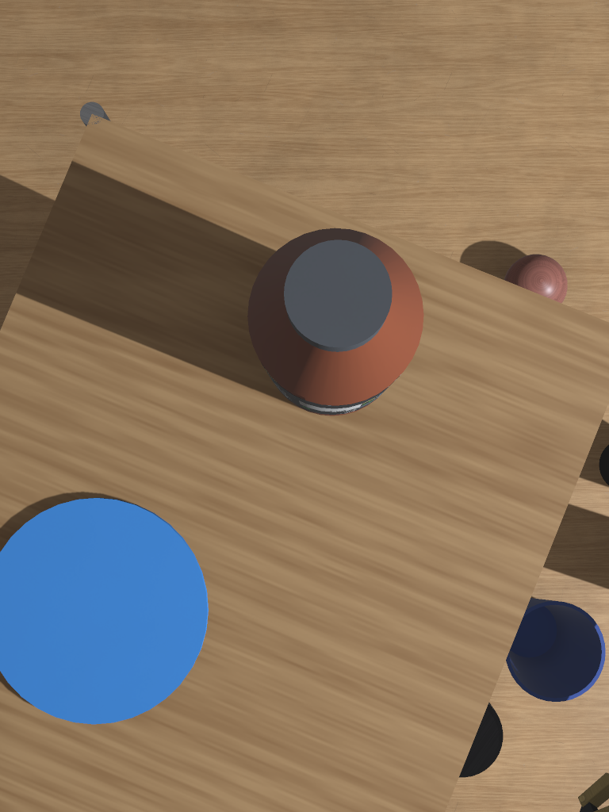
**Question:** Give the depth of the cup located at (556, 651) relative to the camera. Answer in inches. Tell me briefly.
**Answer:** Looks like 38.2 inches.

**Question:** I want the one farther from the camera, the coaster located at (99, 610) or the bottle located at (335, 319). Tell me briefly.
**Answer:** The coaster, it's more distant.

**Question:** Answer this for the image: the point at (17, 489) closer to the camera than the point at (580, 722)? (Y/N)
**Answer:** Y.

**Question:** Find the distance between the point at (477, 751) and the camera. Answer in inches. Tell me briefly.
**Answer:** About 34.1 inches from the camera.

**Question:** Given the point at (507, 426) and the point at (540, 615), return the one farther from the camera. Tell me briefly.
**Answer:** The point at (540, 615), I'd say.

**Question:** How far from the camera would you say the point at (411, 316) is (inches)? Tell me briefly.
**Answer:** I'd say 13.5 inches.

